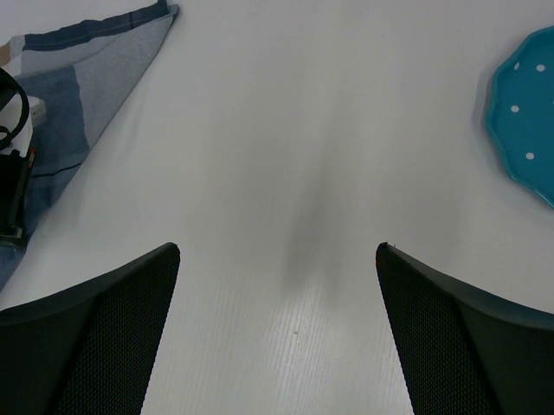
Let me check the distance from the dinner table located at x=286, y=130 to the teal plate located at x=528, y=112. Give it in inches. Roughly is fine. Answer in a sentence. Answer: It's about 9 inches.
Range to the teal plate located at x=528, y=112 in inches? Roughly is fine. Answer in a sentence. Answer: That's 13 inches.
Distance of point x=215, y=48 relative to point x=407, y=188 in inches? Roughly is fine. Tell me briefly. Answer: Somewhere around 11 inches.
What's the spatial distance between point x=481, y=350 and point x=66, y=282 in inches? Roughly is fine. Tell me briefly. Answer: 17 inches
Let me know the depth of the dinner table located at x=286, y=130. Give it in inches. Roughly is fine. Tell me briefly. Answer: 15 inches or so.
Range to point x=215, y=48 in inches? Roughly is fine. Tell me briefly. Answer: Close to 16 inches.
Point x=295, y=86 vs point x=481, y=350, which is nearer the lens? Answer in a sentence. Answer: The nearer one is point x=481, y=350.
What distance separates point x=66, y=282 from the camera in inches? Roughly is fine. Answer in a sentence. Answer: That's 15 inches.
